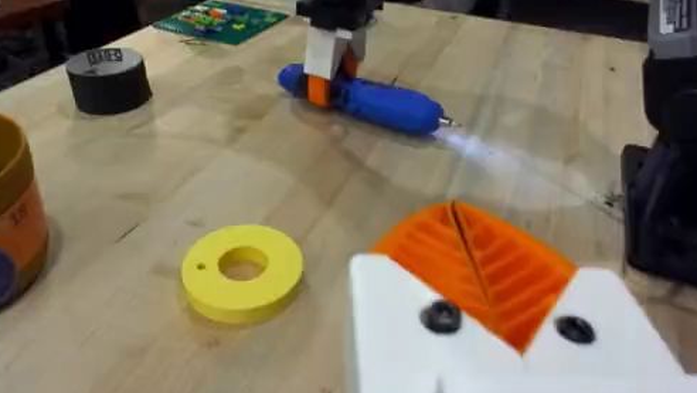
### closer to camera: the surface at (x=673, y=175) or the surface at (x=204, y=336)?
the surface at (x=204, y=336)

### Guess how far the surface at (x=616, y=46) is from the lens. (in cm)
~83.7cm

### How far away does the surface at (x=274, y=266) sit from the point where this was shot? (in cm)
~37.8cm

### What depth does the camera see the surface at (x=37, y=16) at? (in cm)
~121.6cm

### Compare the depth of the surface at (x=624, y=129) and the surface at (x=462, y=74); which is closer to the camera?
the surface at (x=624, y=129)

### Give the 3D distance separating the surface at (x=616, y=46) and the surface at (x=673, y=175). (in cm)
~50.1cm

